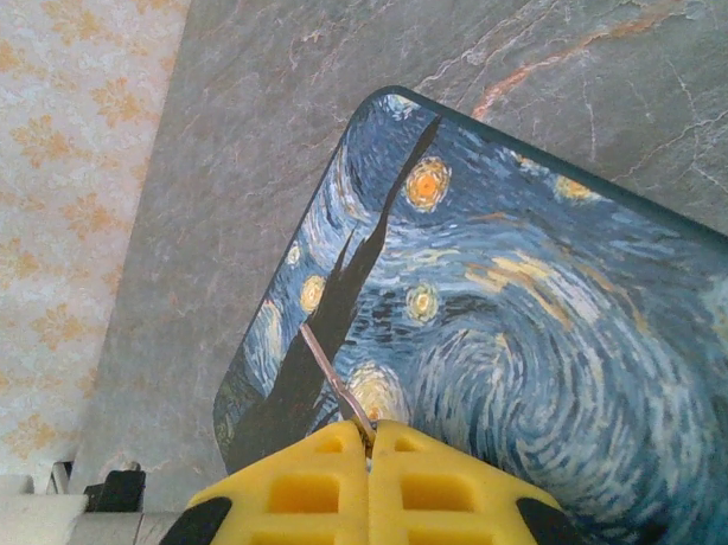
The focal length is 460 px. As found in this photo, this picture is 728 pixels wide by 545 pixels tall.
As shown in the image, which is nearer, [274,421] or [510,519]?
[510,519]

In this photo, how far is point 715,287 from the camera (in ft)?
0.214

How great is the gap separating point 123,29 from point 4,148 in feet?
0.635

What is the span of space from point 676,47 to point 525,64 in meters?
0.054

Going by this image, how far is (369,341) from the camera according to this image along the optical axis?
0.112 meters

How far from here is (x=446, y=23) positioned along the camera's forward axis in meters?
0.218

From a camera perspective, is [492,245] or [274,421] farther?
[274,421]

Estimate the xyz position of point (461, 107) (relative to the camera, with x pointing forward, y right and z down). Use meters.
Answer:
(0.202, 0.043, -0.073)

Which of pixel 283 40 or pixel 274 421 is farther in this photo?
pixel 283 40

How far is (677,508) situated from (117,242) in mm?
648

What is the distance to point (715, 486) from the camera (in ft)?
0.203

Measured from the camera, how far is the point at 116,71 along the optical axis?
0.558 metres

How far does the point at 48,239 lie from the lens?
54.9 centimetres

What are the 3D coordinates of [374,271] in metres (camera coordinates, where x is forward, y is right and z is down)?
(0.114, 0.003, 0.000)

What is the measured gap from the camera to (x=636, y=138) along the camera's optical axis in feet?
0.478

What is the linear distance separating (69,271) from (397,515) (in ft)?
2.057

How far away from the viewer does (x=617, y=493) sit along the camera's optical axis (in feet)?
0.231

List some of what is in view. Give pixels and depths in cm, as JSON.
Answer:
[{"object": "key", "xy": [334, 378], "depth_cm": 11.6}]
